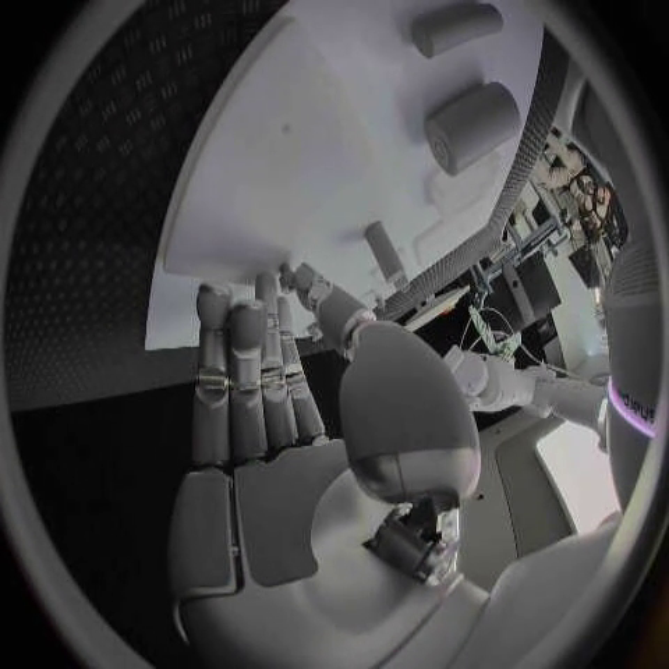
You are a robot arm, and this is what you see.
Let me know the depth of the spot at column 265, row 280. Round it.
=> About 12 centimetres from the camera.
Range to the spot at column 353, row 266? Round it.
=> Estimated at 20 centimetres.
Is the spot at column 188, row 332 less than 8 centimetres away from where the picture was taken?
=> no
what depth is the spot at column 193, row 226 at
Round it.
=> Estimated at 7 centimetres.
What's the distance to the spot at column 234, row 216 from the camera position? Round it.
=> Close to 8 centimetres.
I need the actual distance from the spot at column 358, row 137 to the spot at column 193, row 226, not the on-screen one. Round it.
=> About 9 centimetres.
